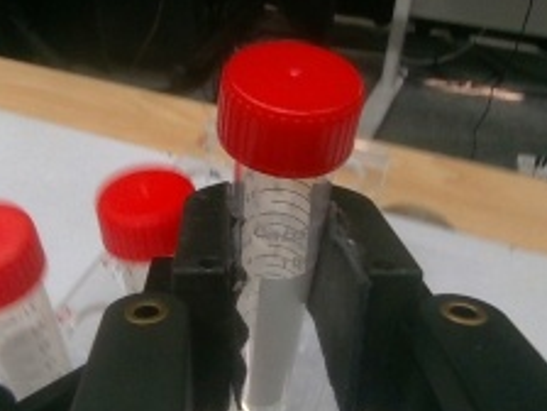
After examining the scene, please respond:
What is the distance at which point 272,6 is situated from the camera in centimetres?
203.1

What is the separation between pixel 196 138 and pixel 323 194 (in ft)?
1.05

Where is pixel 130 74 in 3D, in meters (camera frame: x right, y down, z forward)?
(-0.426, -0.389, 1.542)

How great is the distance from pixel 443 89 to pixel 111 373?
1.75 metres

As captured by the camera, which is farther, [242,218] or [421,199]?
[421,199]

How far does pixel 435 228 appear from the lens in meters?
0.29

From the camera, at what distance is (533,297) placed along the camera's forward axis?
0.26 meters

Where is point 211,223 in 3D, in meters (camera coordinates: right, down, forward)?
(-0.010, 0.003, 0.081)

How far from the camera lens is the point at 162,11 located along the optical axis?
4.634ft

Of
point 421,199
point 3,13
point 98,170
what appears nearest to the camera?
point 98,170

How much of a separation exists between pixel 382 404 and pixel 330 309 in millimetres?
16

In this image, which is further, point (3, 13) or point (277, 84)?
point (3, 13)

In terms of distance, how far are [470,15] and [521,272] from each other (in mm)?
1385

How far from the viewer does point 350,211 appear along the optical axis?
8.8 cm

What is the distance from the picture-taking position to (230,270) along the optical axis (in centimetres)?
7.6

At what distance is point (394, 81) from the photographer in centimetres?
163.3

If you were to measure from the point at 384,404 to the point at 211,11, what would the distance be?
1.70m

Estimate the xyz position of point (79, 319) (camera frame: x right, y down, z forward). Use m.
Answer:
(-0.057, 0.033, 0.151)

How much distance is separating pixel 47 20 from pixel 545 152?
1.40 meters

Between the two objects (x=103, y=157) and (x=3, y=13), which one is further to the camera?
(x=3, y=13)

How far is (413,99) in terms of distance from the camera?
5.369 ft

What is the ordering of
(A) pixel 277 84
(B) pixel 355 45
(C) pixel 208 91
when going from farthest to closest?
(B) pixel 355 45 → (C) pixel 208 91 → (A) pixel 277 84

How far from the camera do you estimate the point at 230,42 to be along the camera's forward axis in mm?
1837
